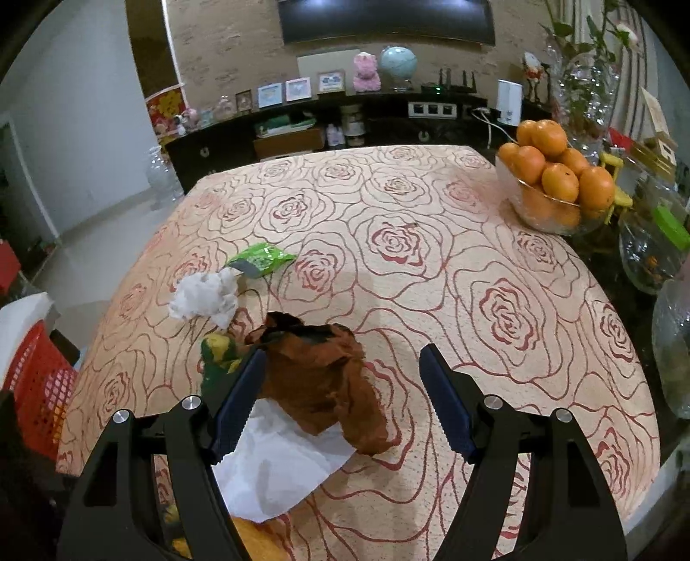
In terms of distance to the camera, which is greater: pixel column 345, row 273 or pixel column 127, row 225? Use a full sentence.
Ranking pixel column 345, row 273 and pixel column 127, row 225 by depth, the farther comes out as pixel column 127, row 225.
How far away from the viewer does pixel column 559, row 303 sit? Round it. Use a full sentence.
The depth at pixel column 559, row 303 is 20 cm.
is pixel column 127, row 290 closer than 20 cm to the camera
No.
Need to know the nearer one: pixel column 128, row 310 or pixel column 414, row 338. Use a full sentence.
Of pixel column 414, row 338 and pixel column 128, row 310, the one nearer the lens is pixel column 414, row 338.
80 cm — is pixel column 406, row 209 closer than that to the camera?
Yes.
Any idea how far pixel column 127, row 225 is from pixel column 406, row 209? Round it. Use a full sentence.
The straight-line distance between pixel column 127, row 225 and pixel column 406, row 209 is 208 cm.
